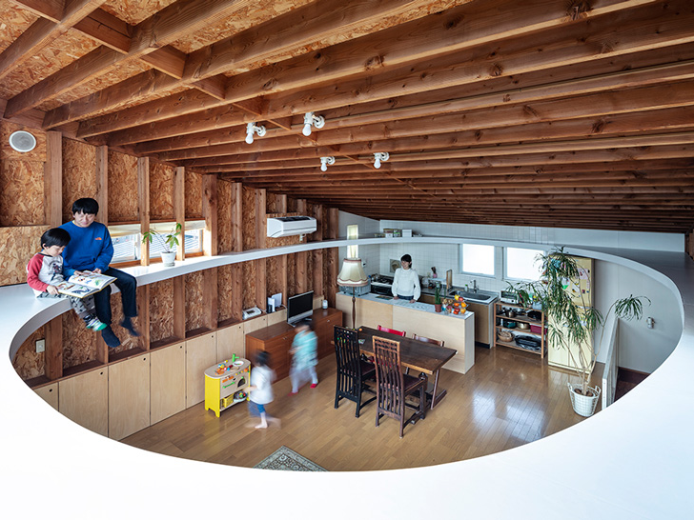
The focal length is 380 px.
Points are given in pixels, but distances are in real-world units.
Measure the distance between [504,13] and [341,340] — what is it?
4005 mm

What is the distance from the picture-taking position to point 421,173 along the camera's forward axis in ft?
13.7

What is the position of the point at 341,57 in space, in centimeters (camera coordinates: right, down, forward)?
(-3, -104, 195)

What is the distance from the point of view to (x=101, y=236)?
3085 mm

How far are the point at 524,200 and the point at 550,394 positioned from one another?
2741 mm

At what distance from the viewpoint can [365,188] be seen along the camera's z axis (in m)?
5.37

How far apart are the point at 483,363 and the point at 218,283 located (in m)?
4.40

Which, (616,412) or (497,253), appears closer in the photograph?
(616,412)

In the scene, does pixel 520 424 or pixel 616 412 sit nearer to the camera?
pixel 616 412

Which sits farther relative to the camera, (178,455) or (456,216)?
(456,216)

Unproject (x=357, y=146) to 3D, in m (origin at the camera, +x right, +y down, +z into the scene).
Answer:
(0.11, -1.09, 3.61)

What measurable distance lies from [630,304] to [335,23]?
5395 millimetres

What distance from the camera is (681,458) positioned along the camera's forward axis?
3.54ft

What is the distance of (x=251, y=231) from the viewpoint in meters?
5.97

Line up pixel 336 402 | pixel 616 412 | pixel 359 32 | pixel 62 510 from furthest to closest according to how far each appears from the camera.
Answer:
pixel 336 402
pixel 359 32
pixel 616 412
pixel 62 510

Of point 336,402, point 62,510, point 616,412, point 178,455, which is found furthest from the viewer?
point 336,402

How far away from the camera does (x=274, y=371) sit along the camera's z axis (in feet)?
18.8

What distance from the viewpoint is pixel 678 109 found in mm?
2203

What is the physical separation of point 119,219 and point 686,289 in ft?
18.6

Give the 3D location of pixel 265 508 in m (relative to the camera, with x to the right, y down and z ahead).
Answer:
(-0.18, 0.55, 0.84)

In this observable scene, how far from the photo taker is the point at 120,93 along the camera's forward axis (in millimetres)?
2620

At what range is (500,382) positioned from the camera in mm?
5563

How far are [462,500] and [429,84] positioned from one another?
194 cm
